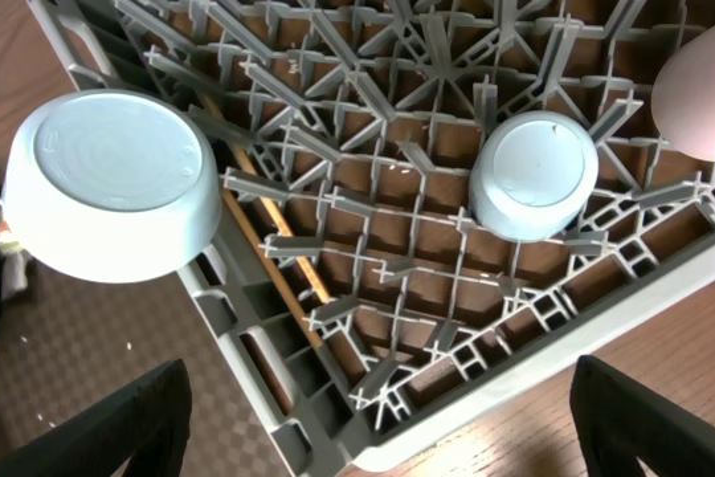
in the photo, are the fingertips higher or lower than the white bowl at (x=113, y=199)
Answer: Lower
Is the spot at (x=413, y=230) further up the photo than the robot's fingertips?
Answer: Yes
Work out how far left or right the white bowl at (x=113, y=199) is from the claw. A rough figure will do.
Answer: 6 inches left
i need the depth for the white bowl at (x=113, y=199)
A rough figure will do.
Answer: Around 9 inches
